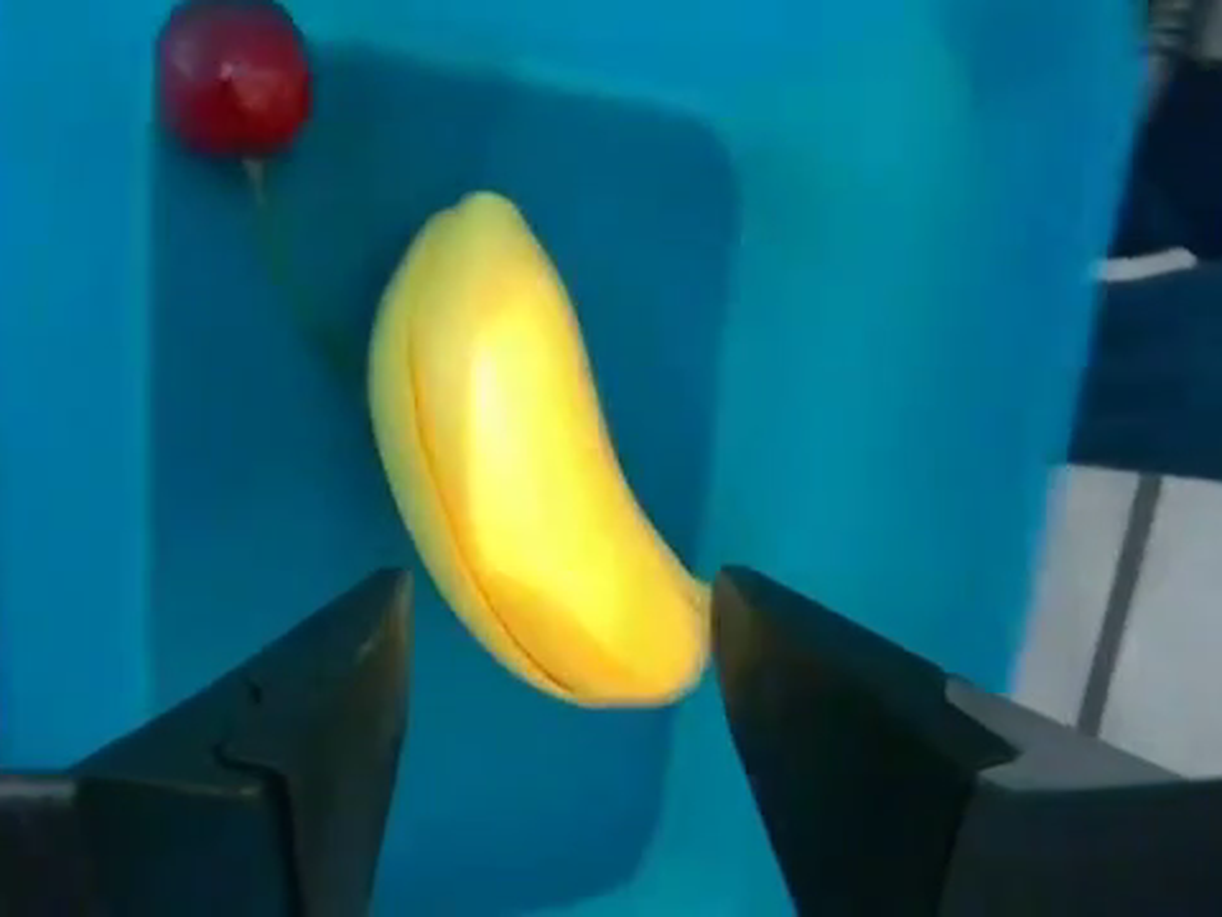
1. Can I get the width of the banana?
around 3.4 centimeters
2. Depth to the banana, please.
around 12.4 centimeters
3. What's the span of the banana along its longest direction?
around 8.1 centimeters
